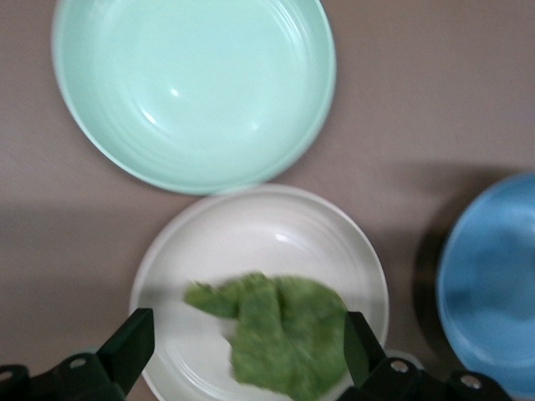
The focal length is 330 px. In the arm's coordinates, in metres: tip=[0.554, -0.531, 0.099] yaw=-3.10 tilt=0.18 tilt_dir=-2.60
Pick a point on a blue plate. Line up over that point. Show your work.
Blue plate: pixel (486, 286)
Spot straight below the gripper: (239, 283)
Gap right in the image ≈ 0.219 m
Gap up in the image ≈ -0.015 m
Image right, in the arm's axes = (cos(yaw), sin(yaw)) = (cos(-3.10), sin(-3.10)) = (-0.999, -0.042)
Image up, in the arm's axes = (-sin(yaw), cos(yaw)) = (0.042, -0.999)
Move = gap right × image right + gap up × image up = 0.219 × (-0.999, -0.042) + (-0.015) × (0.042, -0.999) = (-0.219, 0.006) m
Goal = tip + move = (0.554, -0.531) + (-0.219, 0.006) = (0.335, -0.525) m
Distance to move = √((-0.219)² + 0.006²) = 0.219 m
Already lined up (within 0.02 m)? 0.219 ≥ 0.02, so no
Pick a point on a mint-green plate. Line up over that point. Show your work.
Mint-green plate: pixel (203, 95)
Spot straight below the gripper: (239, 283)
Gap right in the image ≈ -0.025 m
Gap up in the image ≈ 0.147 m
Image right, in the arm's axes = (cos(yaw), sin(yaw)) = (cos(-3.10), sin(-3.10)) = (-0.999, -0.042)
Image up, in the arm's axes = (-sin(yaw), cos(yaw)) = (0.042, -0.999)
Move = gap right × image right + gap up × image up = -0.025 × (-0.999, -0.042) + 0.147 × (0.042, -0.999) = (0.031, -0.146) m
Goal = tip + move = (0.554, -0.531) + (0.031, -0.146) = (0.585, -0.677) m
Distance to move = √(0.031² + (-0.146)²) = 0.149 m
Already lined up (within 0.02 m)? 0.149 ≥ 0.02, so no
